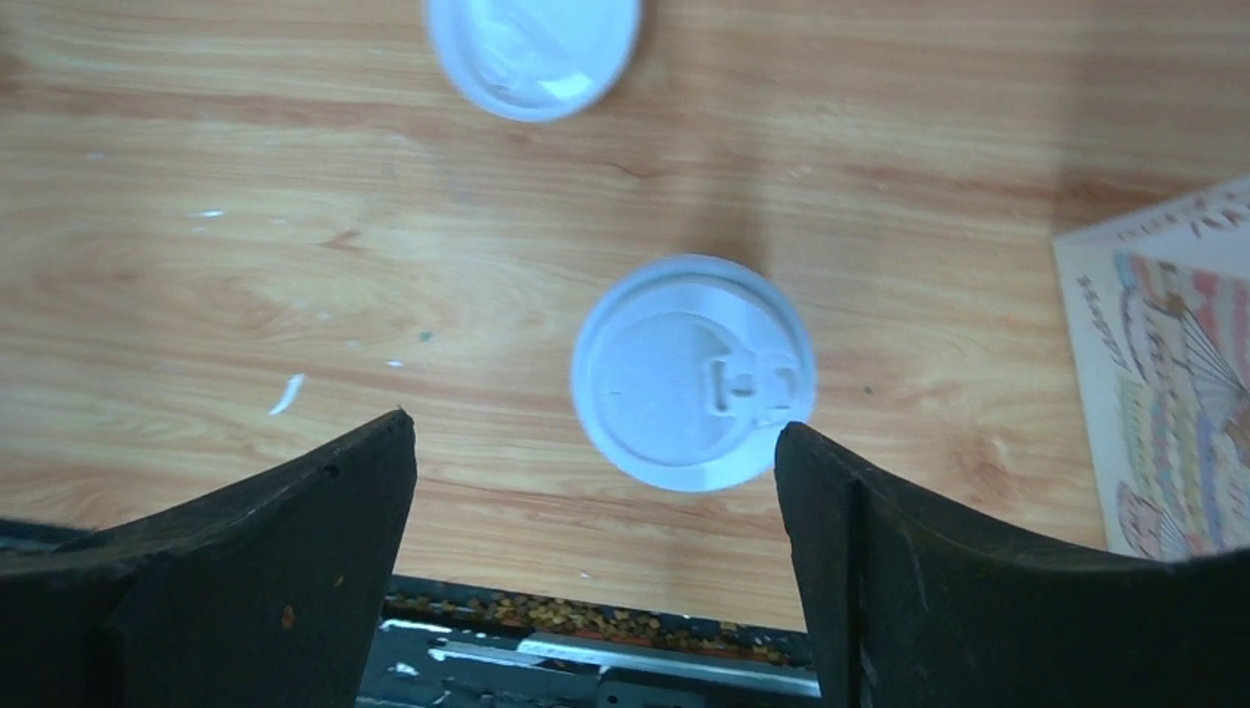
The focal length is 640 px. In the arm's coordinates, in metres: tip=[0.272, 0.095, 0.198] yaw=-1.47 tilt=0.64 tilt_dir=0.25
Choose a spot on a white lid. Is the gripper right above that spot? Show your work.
White lid: at (692, 353)
Spot straight below the gripper: (629, 346)
Error right in the picture: about 0.022 m
Error up in the picture: about -0.001 m
Picture right, in the arm's axes = (cos(yaw), sin(yaw)) = (cos(-1.47), sin(-1.47)) = (0.101, -0.995)
Picture up, in the arm's axes = (-sin(yaw), cos(yaw)) = (0.995, 0.101)
Move = error right * picture right + error up * picture up = 0.022 * (0.101, -0.995) + (-0.001) * (0.995, 0.101) = (0.001, -0.022) m
Goal = tip + move = (0.272, 0.095) + (0.001, -0.022) = (0.273, 0.073) m
Length of the move = sqrt(0.001^2 + (-0.022)^2) = 0.022 m
Lined up (within 0.02 m)? 0.022 >= 0.02, so no
